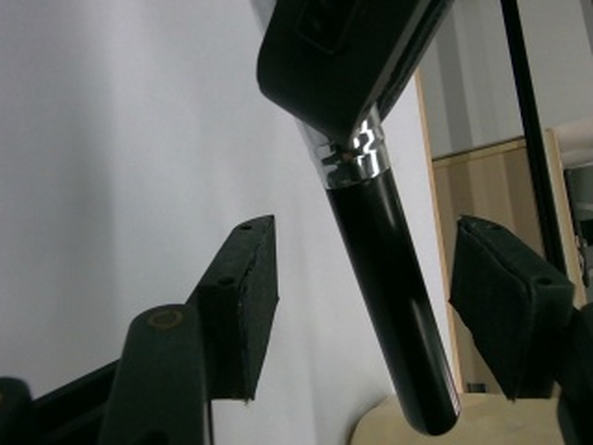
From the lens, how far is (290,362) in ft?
0.64

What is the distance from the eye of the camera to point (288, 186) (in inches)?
8.56

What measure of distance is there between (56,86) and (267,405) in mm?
144

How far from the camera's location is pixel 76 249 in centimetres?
12.6

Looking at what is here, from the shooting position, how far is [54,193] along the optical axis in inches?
4.86

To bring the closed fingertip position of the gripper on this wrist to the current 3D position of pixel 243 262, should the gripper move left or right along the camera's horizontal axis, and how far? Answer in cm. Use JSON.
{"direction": "left", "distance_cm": 2.9}

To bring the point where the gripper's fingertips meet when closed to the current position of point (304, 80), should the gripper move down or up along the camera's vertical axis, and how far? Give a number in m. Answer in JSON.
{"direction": "up", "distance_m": 0.033}

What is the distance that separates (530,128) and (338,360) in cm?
101.8

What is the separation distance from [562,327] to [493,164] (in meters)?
1.44

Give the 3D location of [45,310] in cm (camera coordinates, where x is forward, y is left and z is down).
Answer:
(11.6, 6.8, 2.4)

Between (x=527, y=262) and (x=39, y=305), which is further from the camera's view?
(x=39, y=305)

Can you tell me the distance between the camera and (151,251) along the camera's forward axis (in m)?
0.14

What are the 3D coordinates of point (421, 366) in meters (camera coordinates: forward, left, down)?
(0.103, -0.033, 0.038)

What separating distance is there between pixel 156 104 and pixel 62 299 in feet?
0.25

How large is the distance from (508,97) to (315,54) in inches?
58.70

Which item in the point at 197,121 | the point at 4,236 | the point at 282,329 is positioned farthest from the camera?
the point at 282,329

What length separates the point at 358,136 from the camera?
0.09m

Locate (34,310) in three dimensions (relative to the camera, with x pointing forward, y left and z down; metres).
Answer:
(0.114, 0.070, 0.024)

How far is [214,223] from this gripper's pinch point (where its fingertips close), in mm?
80

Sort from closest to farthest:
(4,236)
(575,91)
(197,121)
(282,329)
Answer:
(4,236)
(197,121)
(282,329)
(575,91)

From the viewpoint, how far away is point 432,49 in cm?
149.4

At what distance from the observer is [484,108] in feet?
4.46

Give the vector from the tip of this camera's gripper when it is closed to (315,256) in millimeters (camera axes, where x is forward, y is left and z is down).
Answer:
(117, 8, 13)

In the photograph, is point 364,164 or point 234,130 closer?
point 364,164

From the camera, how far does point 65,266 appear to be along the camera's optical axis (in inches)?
4.82

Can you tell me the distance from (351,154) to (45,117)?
0.09m

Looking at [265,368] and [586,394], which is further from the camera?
[265,368]
